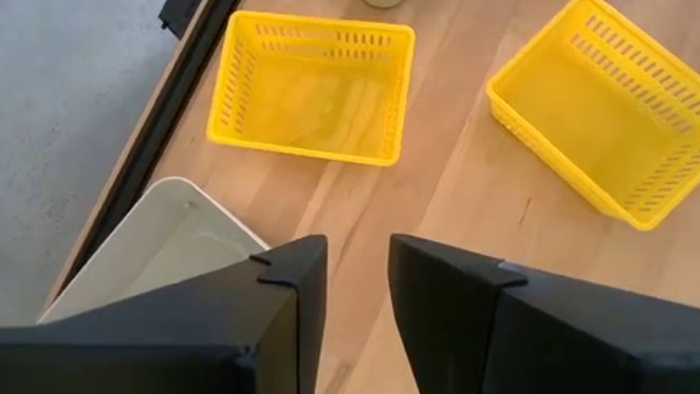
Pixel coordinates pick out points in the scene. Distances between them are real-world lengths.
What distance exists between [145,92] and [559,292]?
1.335m

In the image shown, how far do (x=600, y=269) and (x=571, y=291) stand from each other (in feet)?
1.192

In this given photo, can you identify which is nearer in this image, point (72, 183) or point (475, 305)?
point (475, 305)

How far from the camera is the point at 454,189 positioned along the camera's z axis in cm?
39.9

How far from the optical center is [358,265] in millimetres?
396

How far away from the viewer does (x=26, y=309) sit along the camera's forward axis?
3.808 feet

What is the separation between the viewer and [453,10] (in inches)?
16.54

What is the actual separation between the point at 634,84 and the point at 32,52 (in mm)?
1482

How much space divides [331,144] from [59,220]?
3.584 ft

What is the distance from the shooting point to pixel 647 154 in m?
0.393

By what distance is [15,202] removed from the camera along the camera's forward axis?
1199 mm

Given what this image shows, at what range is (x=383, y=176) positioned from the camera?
40.4cm

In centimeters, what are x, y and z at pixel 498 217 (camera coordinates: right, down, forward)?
(12.1, 1.7, 39.3)

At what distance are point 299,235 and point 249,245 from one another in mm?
44

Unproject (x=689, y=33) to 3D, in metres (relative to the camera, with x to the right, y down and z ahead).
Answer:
(0.286, -0.139, 0.406)

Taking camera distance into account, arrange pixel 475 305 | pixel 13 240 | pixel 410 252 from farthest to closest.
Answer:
pixel 13 240 > pixel 410 252 > pixel 475 305

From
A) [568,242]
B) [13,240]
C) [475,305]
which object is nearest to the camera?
[475,305]

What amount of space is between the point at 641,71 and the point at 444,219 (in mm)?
190

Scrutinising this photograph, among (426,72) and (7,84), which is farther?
(7,84)

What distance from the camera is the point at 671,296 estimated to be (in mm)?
379

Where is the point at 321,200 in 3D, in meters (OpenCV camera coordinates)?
(-0.026, 0.003, 0.404)

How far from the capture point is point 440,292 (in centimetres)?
8.0

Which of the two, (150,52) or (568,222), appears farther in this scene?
(150,52)
